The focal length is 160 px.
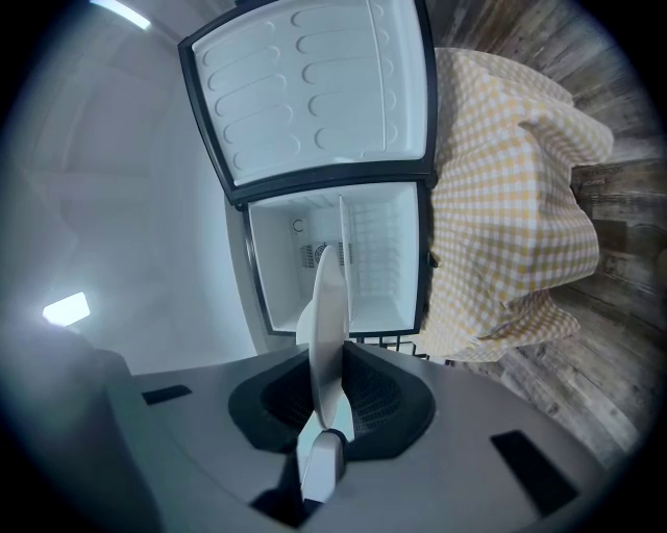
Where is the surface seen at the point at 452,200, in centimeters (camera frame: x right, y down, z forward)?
(22.4, -12.4, 24.2)

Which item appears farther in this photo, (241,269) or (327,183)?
(241,269)

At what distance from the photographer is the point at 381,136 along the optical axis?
0.749 feet

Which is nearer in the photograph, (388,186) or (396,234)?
(388,186)

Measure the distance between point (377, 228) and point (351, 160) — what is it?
0.336 metres

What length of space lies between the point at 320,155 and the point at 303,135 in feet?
0.156

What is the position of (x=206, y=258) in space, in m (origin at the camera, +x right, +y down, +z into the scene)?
(-1.432, -0.088, 1.501)

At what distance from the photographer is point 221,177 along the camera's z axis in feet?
0.896

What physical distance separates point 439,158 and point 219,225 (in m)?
1.803

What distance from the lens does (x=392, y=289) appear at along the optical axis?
57.5 centimetres

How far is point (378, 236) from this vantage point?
1.778 ft

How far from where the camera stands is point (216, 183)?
4.271 feet

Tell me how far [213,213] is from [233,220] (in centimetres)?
27.2

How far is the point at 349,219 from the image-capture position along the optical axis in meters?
0.540

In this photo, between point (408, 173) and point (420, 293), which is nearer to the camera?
point (408, 173)

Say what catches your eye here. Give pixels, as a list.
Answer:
- plate (329,311)

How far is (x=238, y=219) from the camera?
4.803 feet

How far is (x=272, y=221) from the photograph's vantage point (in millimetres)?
457
